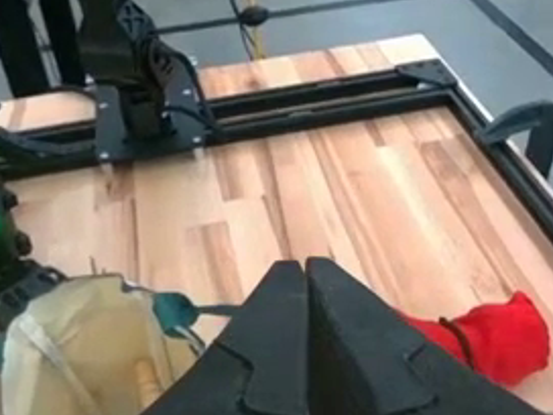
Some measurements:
Estimate, in the real 3D scene, the distance from point (x=413, y=346) to point (x=267, y=35). Measure in inches.
111.9
Measure the straight-line distance from point (x=17, y=259) to point (x=499, y=206). Measure in inches.
18.0
Is the camera closer to point (x=413, y=346) than to point (x=499, y=206)? Return a boolean.
True
How far apart, point to point, are point (x=373, y=367) and point (x=547, y=308), in inches?
21.9
Compute the depth of point (x=17, y=259) in camera coordinates. Measure in inches.
19.8
